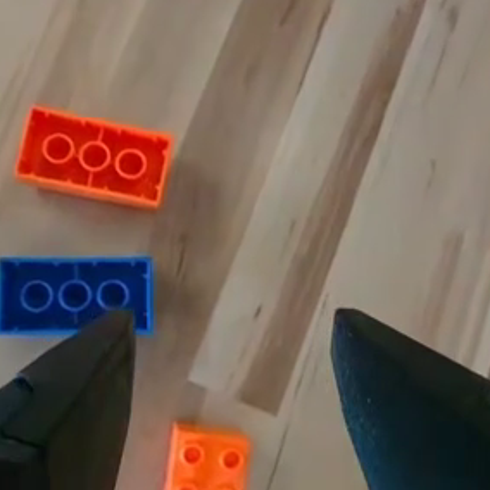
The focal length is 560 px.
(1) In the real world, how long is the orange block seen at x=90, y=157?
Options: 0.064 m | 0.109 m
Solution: 0.064 m
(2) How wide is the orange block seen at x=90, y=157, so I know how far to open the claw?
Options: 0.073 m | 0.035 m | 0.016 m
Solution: 0.035 m
